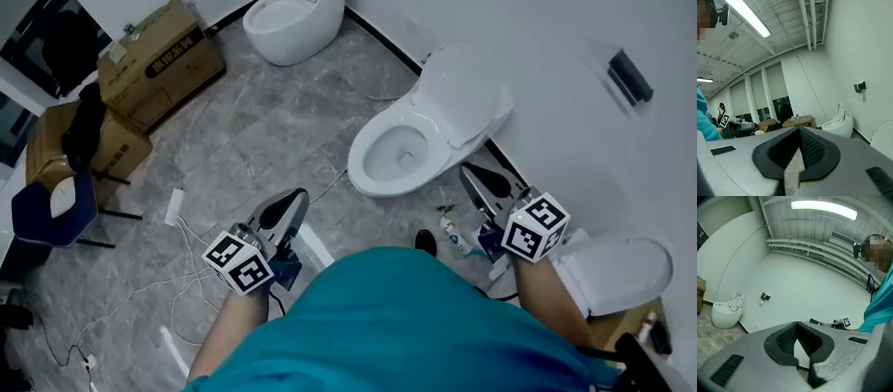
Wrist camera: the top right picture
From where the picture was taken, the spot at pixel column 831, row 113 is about 200 centimeters away.
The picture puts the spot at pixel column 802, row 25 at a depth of 110 centimeters.
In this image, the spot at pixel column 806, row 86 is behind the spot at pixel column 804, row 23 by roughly 111 centimeters.
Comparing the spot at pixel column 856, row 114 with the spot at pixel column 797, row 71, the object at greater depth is the spot at pixel column 797, row 71.
